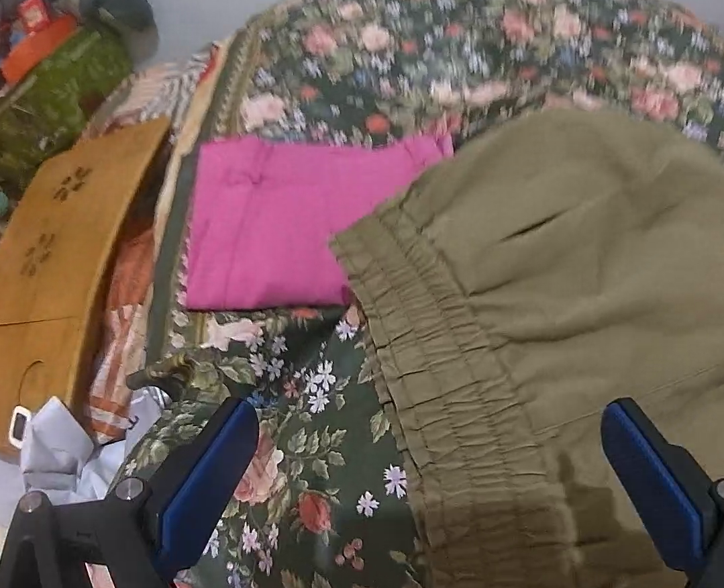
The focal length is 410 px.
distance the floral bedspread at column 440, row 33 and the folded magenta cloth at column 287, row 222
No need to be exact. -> roughly 33cm
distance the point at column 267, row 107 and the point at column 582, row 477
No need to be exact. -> roughly 44cm
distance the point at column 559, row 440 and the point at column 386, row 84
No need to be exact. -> roughly 43cm
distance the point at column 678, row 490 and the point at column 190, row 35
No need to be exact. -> roughly 165cm
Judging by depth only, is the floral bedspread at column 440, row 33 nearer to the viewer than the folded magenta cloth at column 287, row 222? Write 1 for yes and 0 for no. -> 0
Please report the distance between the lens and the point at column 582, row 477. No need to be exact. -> roughly 13cm
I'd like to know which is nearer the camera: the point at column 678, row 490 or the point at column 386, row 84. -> the point at column 678, row 490
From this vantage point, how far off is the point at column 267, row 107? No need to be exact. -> roughly 42cm
